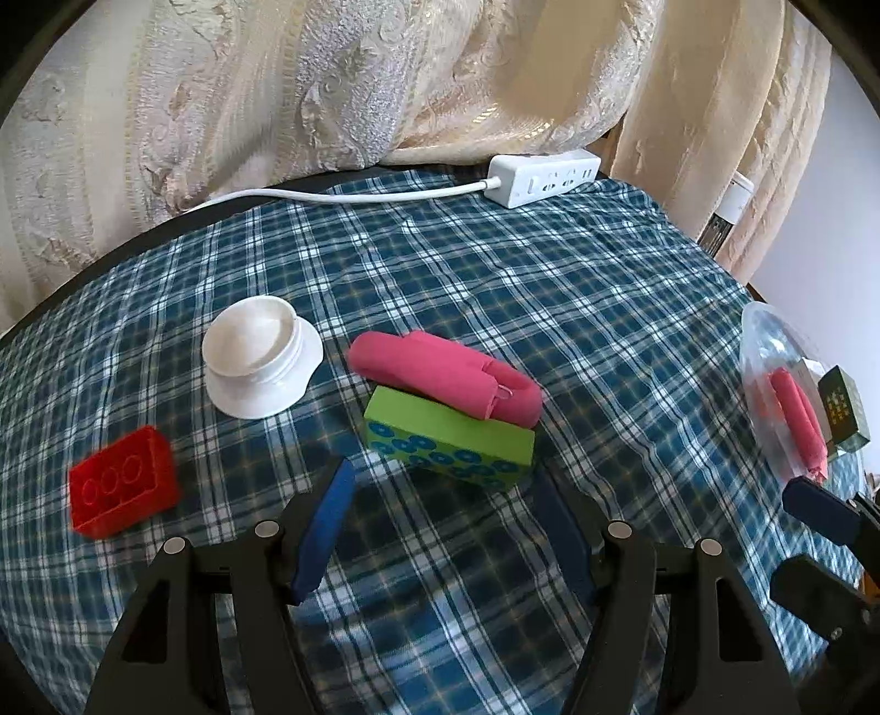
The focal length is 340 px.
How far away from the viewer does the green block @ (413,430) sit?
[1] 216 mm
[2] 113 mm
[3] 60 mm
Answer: 2
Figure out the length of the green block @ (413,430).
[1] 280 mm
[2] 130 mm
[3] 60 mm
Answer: 3
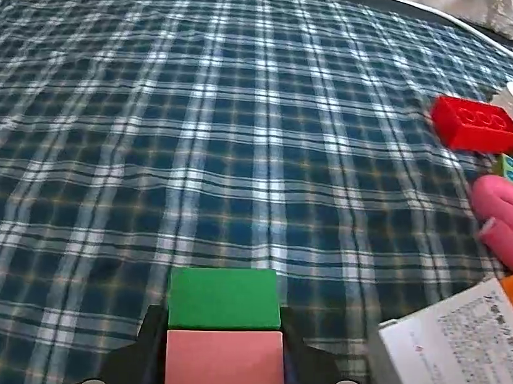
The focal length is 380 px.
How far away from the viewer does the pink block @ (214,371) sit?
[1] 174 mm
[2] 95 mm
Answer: 2
